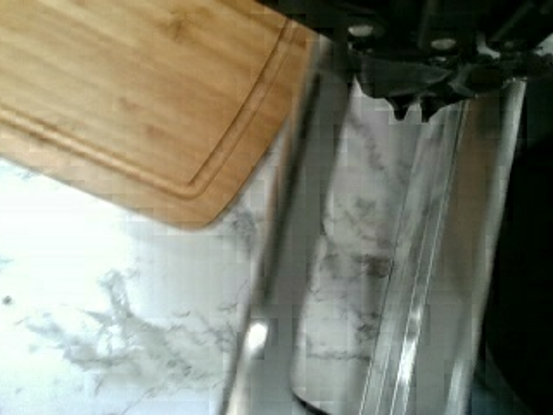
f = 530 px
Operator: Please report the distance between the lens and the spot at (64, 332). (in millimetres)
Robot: 300 millimeters.
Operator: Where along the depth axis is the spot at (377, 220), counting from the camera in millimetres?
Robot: 349 millimeters.
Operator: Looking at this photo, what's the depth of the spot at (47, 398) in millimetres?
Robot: 295 millimeters.
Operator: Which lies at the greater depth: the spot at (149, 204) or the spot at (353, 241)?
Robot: The spot at (353, 241).
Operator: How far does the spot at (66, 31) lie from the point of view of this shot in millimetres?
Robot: 298 millimeters.
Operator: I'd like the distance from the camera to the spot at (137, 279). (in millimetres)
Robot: 311 millimeters.
